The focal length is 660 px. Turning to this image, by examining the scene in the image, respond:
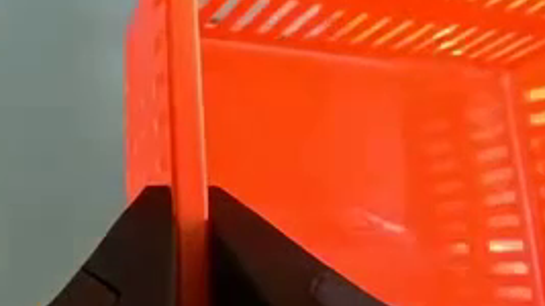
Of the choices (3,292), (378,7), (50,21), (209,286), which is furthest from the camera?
(50,21)

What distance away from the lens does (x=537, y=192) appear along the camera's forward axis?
22.7 cm

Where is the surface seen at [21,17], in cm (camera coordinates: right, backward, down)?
(-15.9, -40.1, -8.6)

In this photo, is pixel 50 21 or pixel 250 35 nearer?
pixel 250 35

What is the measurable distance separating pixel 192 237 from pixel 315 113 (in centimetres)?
10.5

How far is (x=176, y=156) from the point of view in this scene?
0.099 meters

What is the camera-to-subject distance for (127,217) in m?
0.092

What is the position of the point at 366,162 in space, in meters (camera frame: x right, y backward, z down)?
(0.026, -0.200, 0.002)

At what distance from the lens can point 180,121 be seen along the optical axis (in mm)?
101

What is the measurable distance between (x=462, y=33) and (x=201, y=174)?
13.1cm

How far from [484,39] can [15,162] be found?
0.891 ft

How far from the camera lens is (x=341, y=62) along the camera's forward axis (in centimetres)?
20.4

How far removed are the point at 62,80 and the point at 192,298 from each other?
34.2 centimetres

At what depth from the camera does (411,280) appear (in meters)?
0.198

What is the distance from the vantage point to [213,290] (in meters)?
0.094

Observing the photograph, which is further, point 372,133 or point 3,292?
point 3,292

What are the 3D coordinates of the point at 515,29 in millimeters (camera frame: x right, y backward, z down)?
(69, -208, -36)

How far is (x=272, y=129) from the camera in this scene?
187 millimetres

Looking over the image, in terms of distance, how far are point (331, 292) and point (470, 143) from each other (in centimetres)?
15.5

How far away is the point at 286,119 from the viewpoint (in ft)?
0.624

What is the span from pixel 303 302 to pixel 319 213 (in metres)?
0.116

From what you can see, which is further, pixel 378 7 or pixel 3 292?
pixel 3 292

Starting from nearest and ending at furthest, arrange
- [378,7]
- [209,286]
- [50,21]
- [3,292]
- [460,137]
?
1. [209,286]
2. [378,7]
3. [460,137]
4. [3,292]
5. [50,21]
